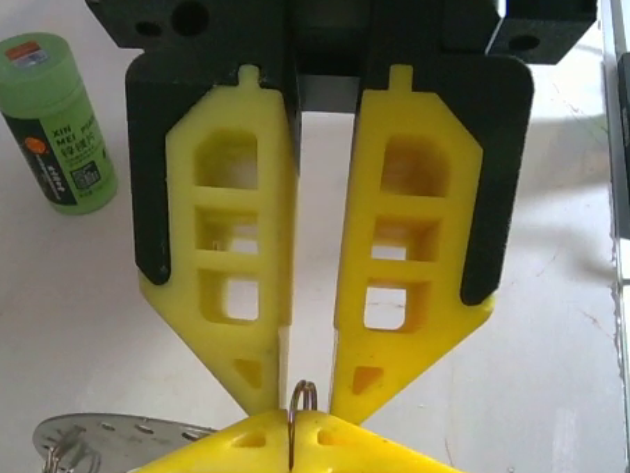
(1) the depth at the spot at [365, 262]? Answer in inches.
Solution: Estimated at 3.6 in.
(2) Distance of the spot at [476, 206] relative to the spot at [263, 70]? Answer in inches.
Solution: Best guess: 1.6 in.
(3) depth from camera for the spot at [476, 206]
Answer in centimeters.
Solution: The spot at [476, 206] sits about 9.0 cm away.
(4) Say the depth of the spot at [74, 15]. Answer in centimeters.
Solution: The spot at [74, 15] sits about 52.0 cm away.
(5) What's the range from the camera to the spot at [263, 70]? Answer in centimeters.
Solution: 8.9 cm from the camera.
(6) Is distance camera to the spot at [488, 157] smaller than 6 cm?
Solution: No
